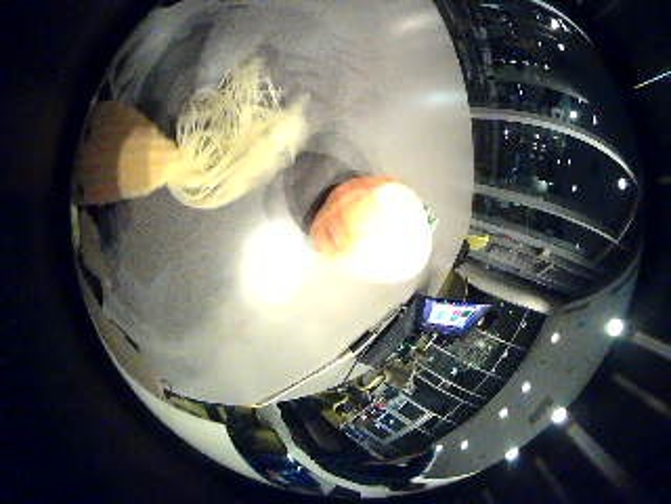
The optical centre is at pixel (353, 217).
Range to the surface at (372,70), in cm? Maybe 13.3 cm.
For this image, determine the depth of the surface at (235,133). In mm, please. About 73 mm from the camera.
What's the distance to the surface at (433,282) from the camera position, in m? 0.572 m.
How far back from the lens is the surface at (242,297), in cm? Roughly 10.5 cm.
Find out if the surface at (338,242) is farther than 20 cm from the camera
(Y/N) N
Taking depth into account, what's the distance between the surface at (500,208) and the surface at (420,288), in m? 4.945 m or so.
